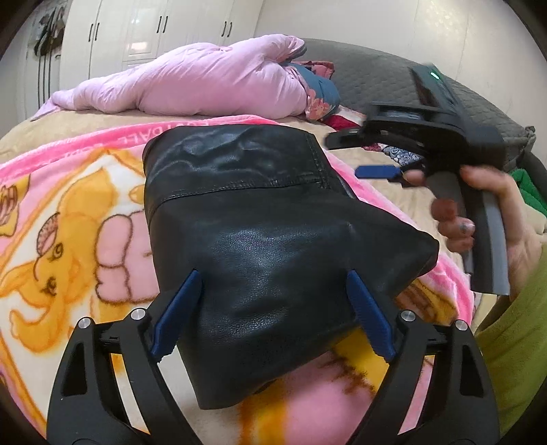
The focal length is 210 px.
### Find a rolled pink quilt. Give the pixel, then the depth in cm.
(x=205, y=78), 55 cm

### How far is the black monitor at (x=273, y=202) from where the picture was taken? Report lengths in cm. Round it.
Not in frame

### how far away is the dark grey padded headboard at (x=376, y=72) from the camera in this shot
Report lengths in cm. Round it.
95

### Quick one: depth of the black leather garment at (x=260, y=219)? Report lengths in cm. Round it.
15

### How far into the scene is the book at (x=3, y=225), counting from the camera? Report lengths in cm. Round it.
Not in view

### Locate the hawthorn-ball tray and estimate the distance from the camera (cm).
Can't see any hawthorn-ball tray

